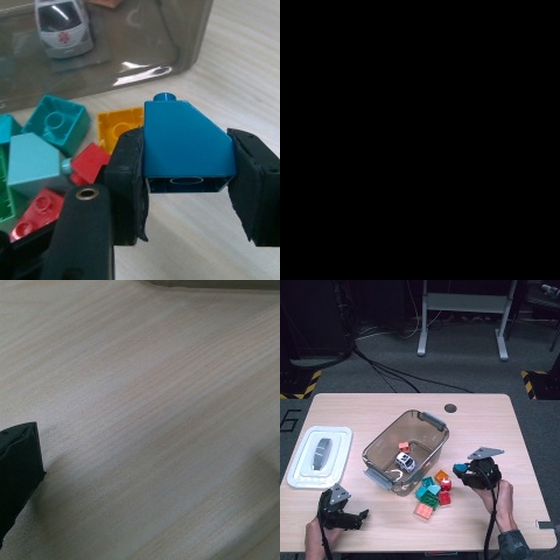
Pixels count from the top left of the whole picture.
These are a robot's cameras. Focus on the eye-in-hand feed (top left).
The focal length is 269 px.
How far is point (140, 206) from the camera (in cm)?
7.5
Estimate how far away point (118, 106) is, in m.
0.21
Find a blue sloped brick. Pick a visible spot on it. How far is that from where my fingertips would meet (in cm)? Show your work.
Where the fingertips would meet: at (184, 147), depth ≈ 11.2 cm
Blue sloped brick: at (183, 148), depth ≈ 9.3 cm
Ahead = object depth − fingertip depth = 9.3 − 11.2 = -1.9 cm
Right of the fingertips ≈ -0.2 cm
Down from the fingertips ≈ -0.1 cm
Straight-line distance = √(ahead² + right² + down²) = √((-1.9)² + (-0.2)² + (-0.1)²) = 1.9 cm
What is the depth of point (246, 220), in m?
0.08
